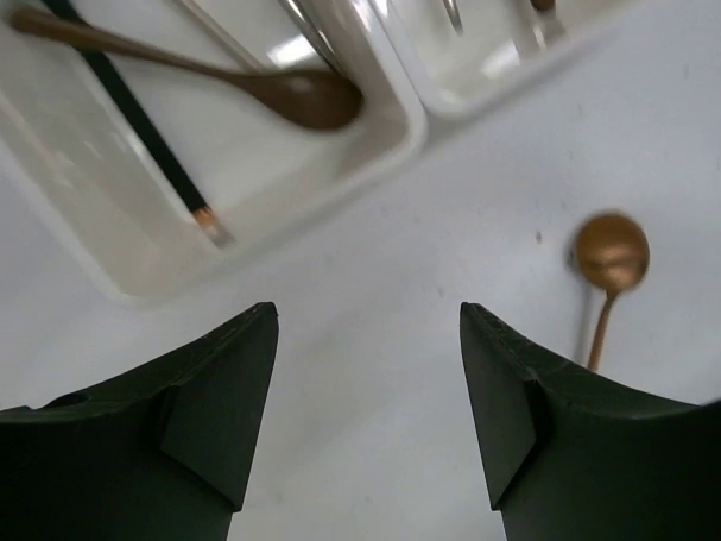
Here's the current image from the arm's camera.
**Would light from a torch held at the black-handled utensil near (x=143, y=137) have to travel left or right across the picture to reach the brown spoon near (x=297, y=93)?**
right

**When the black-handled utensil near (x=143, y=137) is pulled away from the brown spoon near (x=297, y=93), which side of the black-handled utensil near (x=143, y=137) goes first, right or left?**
left

